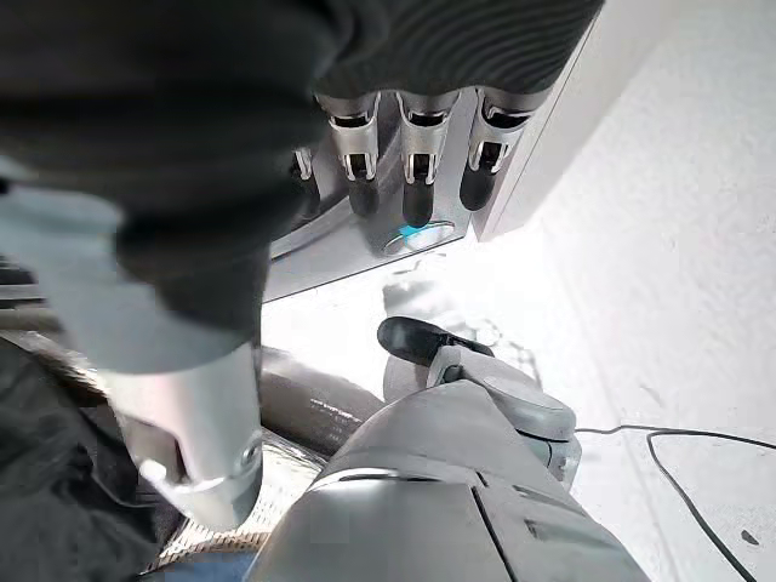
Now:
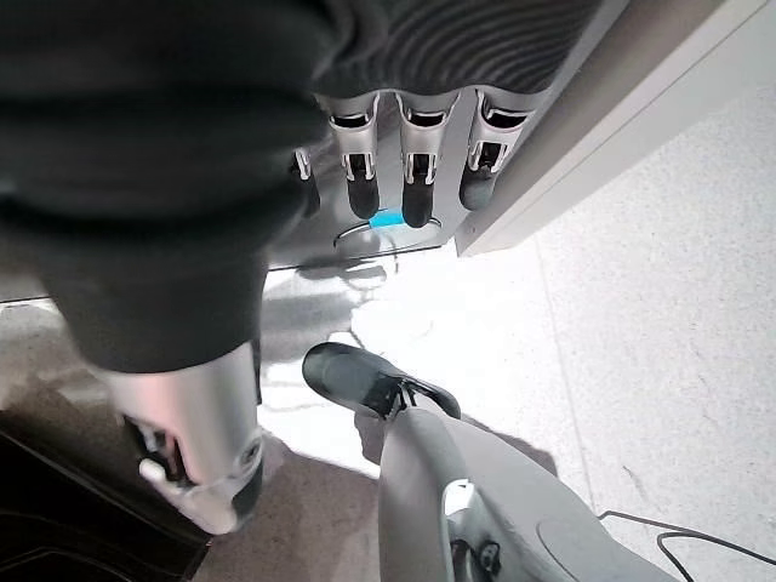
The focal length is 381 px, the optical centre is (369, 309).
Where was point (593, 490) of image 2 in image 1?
[615, 406]
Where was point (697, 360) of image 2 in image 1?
[700, 290]
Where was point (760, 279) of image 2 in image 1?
[754, 210]
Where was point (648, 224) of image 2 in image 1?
[637, 183]
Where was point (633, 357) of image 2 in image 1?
[639, 296]
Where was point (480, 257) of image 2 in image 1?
[497, 240]
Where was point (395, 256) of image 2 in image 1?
[428, 251]
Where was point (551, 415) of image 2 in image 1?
[572, 353]
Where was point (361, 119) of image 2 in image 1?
on the gripper
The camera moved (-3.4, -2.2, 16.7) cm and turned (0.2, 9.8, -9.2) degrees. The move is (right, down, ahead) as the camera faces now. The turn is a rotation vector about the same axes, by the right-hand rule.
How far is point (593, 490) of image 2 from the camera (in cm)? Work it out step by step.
Same point in image 1: (615, 406)
Lens distortion: small
With the camera's turn undone = (615, 406) rotated by (-0.2, -9.8, 9.2) degrees = (515, 429)
Disparity in x = 515 − 593 = -78 px
Pixels from centre = 515 − 369 = 146 px
Depth = (focal length × move right − pixels from centre × move ahead) / disparity = (381 × (-3.4) − 146 × 16.7) / (-78) = (-1295.4 − 2438.2) / (-78) = -3733.6 / (-78) = 47.9 cm
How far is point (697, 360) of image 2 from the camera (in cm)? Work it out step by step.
Same point in image 1: (700, 290)
Lens distortion: small
With the camera's turn undone = (700, 290) rotated by (-0.2, -9.8, 9.2) degrees = (599, 336)
Disparity in x = 599 − 697 = -98 px
Pixels from centre = 599 − 369 = 230 px
Depth = (focal length × move right − pixels from centre × move ahead) / disparity = (381 × (-3.4) − 230 × 16.7) / (-98) = (-1295.4 − 3841) / (-98) = -5136.4 / (-98) = 52.4 cm
